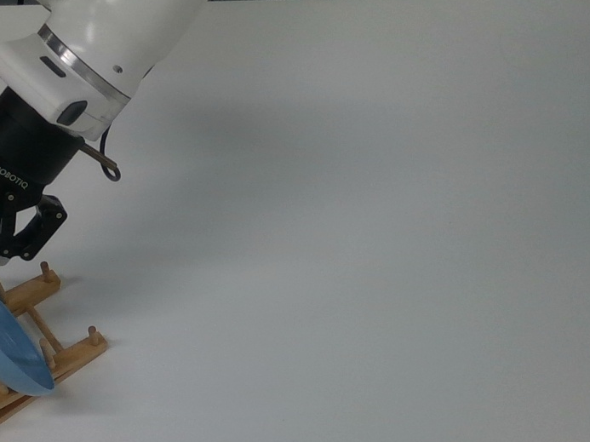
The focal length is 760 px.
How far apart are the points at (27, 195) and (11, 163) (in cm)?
5.2
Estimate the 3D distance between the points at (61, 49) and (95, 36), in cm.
2.8
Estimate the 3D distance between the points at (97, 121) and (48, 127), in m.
0.04
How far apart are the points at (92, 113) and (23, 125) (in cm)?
5.5
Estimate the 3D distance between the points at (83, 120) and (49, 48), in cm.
5.7
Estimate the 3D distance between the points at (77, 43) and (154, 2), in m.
0.06
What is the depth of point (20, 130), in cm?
58.7
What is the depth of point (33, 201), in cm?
65.0
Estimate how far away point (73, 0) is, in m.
0.57
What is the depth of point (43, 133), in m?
0.59
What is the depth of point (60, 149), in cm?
60.3
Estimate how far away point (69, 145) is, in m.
0.61
